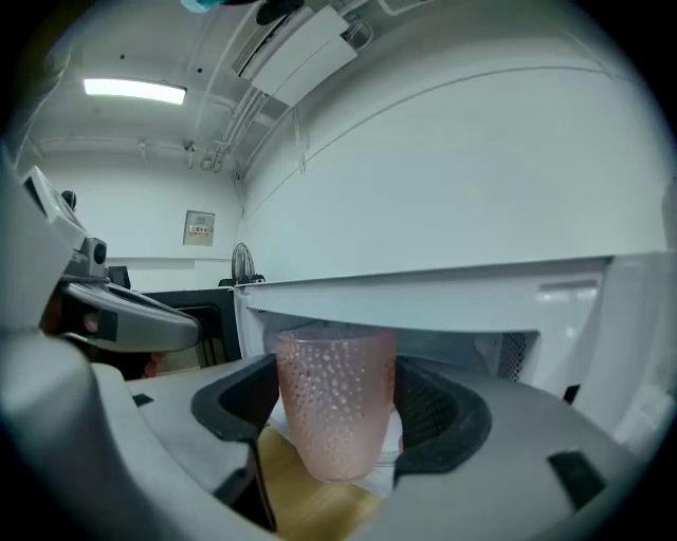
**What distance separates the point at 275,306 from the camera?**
About 15.1 cm from the camera.

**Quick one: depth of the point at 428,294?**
Looks like 7.1 cm.

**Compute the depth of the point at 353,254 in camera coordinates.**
Somewhere near 93.8 cm.

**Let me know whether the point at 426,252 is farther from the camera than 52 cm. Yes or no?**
yes

